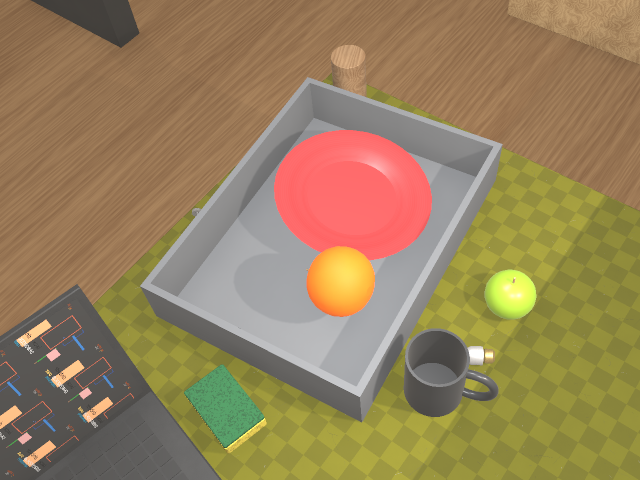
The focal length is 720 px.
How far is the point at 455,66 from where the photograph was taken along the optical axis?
2042 mm

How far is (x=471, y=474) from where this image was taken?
0.78 metres

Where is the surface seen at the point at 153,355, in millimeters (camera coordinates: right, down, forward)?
(-207, 144, 894)

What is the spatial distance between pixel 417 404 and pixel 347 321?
143 millimetres

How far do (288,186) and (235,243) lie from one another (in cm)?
10.9

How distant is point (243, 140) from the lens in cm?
194.2

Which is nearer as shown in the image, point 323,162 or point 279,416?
point 279,416

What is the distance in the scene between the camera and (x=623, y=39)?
1962 millimetres

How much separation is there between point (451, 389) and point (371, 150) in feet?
1.23

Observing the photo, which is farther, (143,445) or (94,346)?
(143,445)

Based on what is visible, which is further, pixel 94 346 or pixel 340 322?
pixel 340 322

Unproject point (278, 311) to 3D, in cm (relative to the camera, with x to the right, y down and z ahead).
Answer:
(-5.3, 9.1, 91.3)

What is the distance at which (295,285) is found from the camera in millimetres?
933

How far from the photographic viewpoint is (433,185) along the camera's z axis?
3.309ft

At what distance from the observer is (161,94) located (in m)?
2.07

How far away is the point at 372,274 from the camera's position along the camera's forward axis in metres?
0.83

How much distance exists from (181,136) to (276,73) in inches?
13.47
